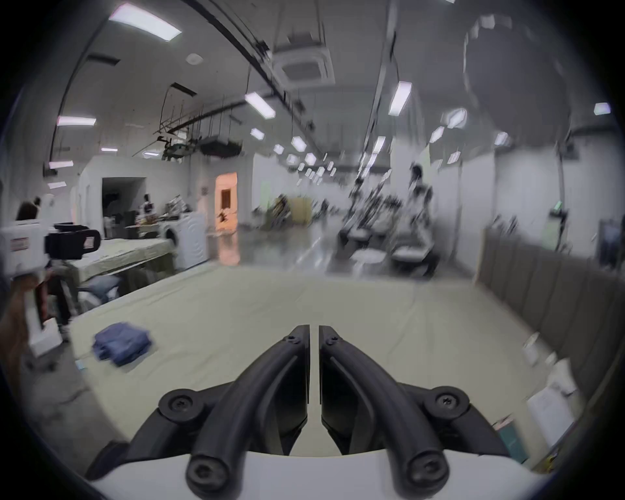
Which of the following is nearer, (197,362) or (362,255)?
(197,362)

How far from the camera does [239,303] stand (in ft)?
2.486

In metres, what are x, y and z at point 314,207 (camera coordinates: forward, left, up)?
(8.185, -0.098, 1.907)

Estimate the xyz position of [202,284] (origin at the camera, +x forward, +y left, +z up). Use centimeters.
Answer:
(92.3, 62.4, -19.1)

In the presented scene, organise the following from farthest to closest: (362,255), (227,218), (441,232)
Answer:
(227,218)
(441,232)
(362,255)

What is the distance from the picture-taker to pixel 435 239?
3.662 m

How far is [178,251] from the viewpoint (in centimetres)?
232.9

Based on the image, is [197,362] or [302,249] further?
[302,249]

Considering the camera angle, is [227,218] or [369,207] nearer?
[369,207]

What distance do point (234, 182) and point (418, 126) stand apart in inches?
290.04

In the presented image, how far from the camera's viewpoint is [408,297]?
0.834 m

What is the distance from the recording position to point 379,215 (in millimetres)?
5019

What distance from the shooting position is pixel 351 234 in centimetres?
392.8

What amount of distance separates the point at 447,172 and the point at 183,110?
8.759 m

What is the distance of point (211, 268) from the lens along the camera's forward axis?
120.1 cm

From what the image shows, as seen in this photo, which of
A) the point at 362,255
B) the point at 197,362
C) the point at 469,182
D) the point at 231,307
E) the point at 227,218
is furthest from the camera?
the point at 227,218

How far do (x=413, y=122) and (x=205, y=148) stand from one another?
7.481 meters

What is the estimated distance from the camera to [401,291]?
90.4cm

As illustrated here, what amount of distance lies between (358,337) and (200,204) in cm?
831.2

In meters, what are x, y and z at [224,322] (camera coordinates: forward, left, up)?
(0.604, 0.325, -0.268)

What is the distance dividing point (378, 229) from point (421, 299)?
173.16 inches

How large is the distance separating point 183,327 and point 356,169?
8.437 m

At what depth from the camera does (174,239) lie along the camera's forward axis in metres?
2.296
